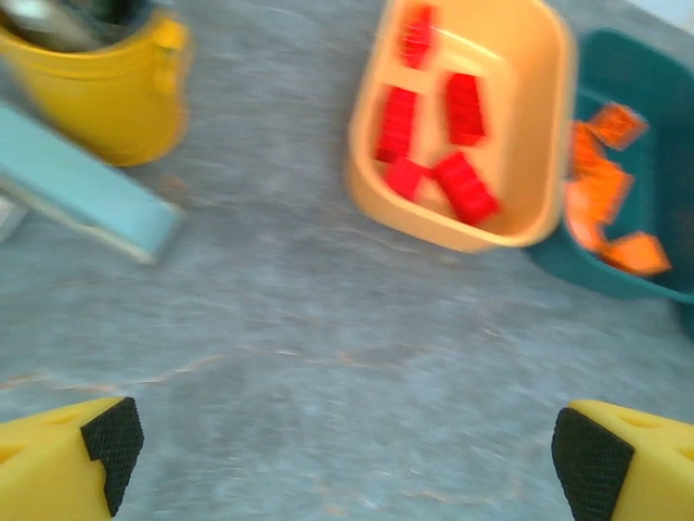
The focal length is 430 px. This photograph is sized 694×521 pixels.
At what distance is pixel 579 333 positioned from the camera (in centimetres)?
37.5

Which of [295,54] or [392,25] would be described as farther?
[295,54]

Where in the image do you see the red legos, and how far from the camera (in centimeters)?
(465,110), 37.7 centimeters

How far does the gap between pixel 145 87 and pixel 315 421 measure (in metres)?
0.239

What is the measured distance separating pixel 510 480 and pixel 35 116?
438 millimetres

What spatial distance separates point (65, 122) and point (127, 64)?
0.074 meters

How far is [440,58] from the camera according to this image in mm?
410

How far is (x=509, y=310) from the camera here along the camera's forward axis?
0.363 meters

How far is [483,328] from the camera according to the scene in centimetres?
35.2

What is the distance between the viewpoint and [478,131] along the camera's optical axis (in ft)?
1.223

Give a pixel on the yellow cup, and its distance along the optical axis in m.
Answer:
(107, 98), 0.239 m

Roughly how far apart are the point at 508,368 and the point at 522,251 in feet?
0.347

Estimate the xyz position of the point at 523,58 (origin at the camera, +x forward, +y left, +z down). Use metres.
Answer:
(0.410, -0.176, -0.197)

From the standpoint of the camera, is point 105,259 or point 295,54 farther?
point 295,54

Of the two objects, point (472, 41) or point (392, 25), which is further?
point (472, 41)

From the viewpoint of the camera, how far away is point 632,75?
0.427 m

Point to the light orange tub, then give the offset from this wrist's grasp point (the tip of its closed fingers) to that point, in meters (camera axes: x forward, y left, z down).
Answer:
(519, 98), offset (0.320, -0.173, -0.194)

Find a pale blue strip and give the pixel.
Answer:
[88, 194]

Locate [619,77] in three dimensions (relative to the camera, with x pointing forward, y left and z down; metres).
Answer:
(0.431, -0.284, -0.188)

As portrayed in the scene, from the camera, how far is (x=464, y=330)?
348mm

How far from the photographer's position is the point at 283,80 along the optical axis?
363 millimetres
